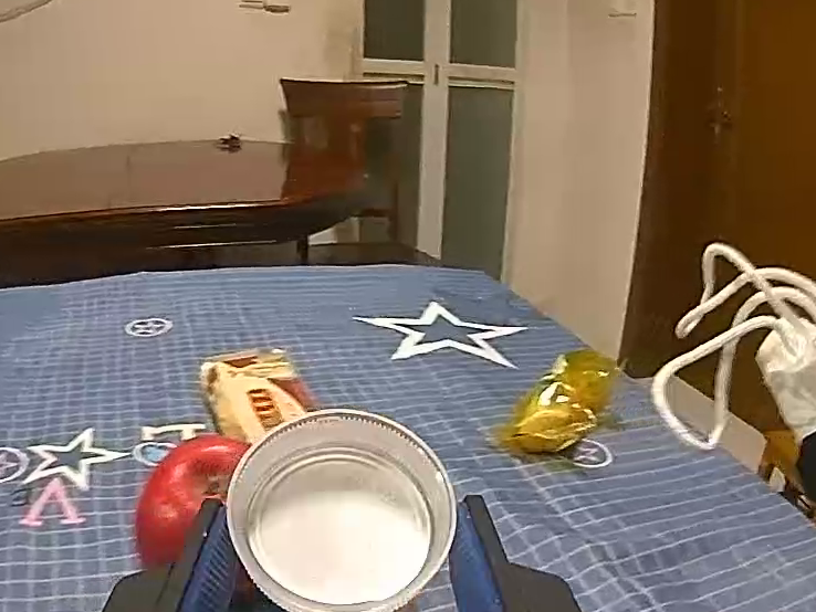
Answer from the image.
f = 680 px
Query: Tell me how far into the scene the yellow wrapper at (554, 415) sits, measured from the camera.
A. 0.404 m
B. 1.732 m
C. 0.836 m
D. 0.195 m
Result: A
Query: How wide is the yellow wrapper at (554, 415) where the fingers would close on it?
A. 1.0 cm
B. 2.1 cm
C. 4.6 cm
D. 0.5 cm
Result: C
